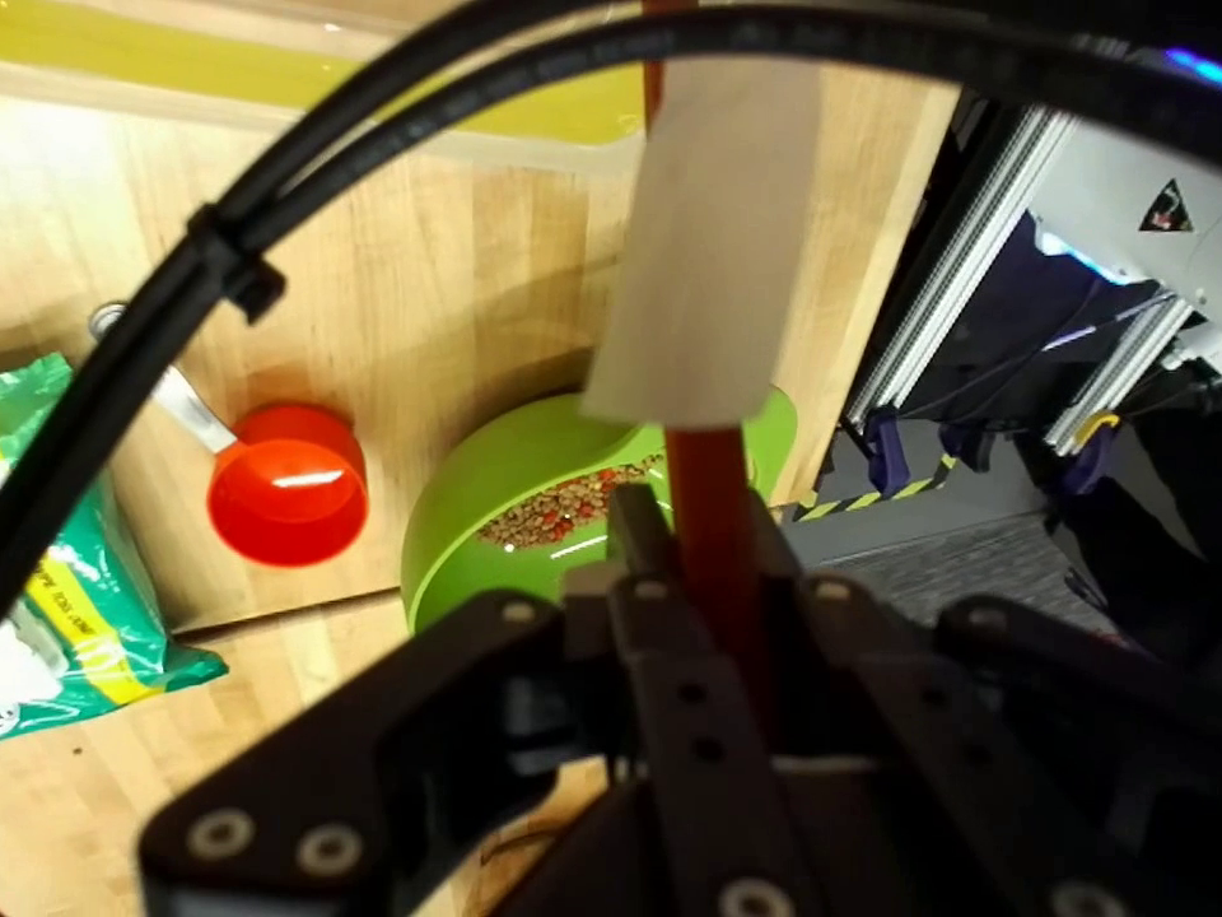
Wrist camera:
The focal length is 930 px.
To push the red cup off the nearer of the photo's left and right edges, which side of it do I poke, right or left?
right
Compared with the spot now at the image centre, does the red cup slip out of the picture earlier or later when the camera turns left?
later
